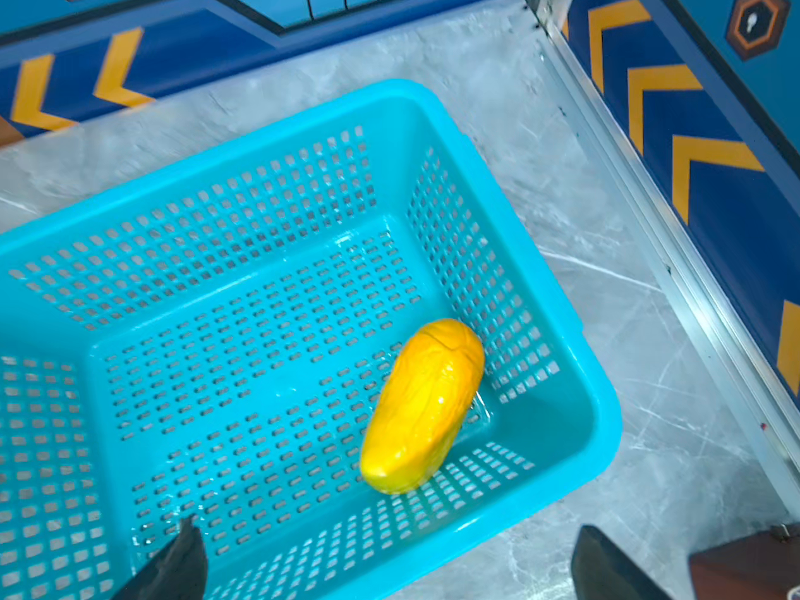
- In the photo, is the teal basket at pixel 151,353 right or left of the yellow mango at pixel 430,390?
- left
- Please say whether the yellow mango is too wide for gripper fingers that open to 10 centimeters. Answer yes or no.
- no
